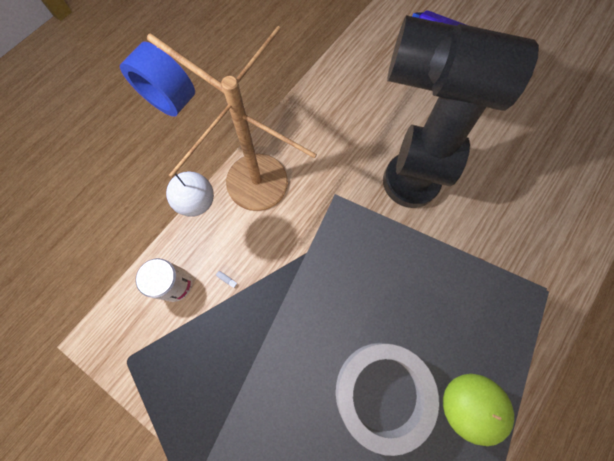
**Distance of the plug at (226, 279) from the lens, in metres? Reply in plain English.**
Its depth is about 0.715 m.

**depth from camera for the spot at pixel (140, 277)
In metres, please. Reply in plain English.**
The spot at pixel (140, 277) sits about 0.615 m away.

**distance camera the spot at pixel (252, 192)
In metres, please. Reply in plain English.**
It's about 0.772 m away.

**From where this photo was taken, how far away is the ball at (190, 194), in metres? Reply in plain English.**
About 0.508 m.

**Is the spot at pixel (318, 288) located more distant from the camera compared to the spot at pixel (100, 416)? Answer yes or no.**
No

